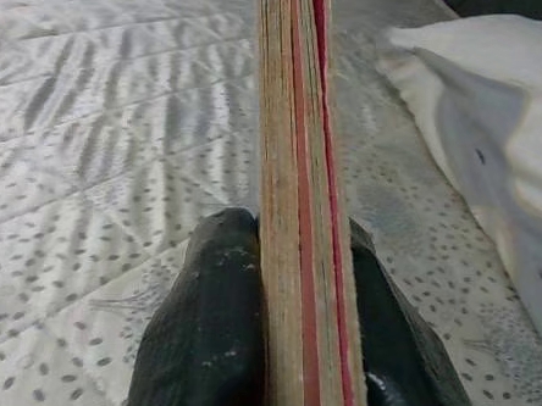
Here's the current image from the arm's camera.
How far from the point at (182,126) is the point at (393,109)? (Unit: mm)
About 328 millimeters.
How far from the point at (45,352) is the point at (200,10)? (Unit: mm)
About 663 millimeters.
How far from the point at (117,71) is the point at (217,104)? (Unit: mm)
About 134 millimeters.
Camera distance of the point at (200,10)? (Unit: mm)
It's 828 millimeters away.
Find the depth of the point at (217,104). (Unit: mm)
The camera is 611 millimeters from the point at (217,104).
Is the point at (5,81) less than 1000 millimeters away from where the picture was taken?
yes
